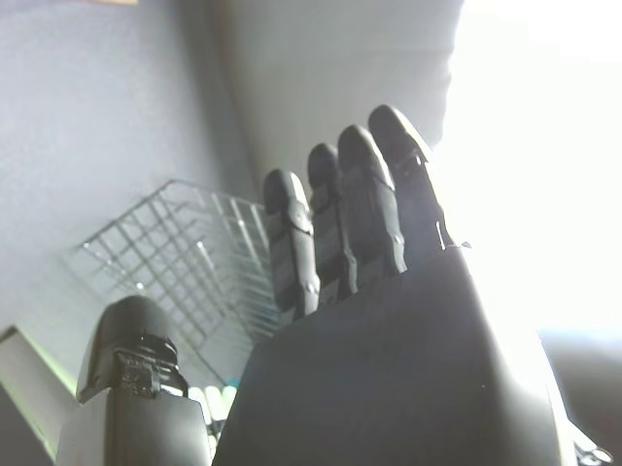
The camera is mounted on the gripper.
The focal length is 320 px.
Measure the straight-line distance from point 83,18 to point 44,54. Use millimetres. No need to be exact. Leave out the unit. 51
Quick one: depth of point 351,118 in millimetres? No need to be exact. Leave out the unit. 436
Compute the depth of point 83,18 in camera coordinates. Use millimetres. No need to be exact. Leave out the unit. 286
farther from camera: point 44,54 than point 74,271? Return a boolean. false
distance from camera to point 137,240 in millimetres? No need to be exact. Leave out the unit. 410
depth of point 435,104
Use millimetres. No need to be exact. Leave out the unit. 388
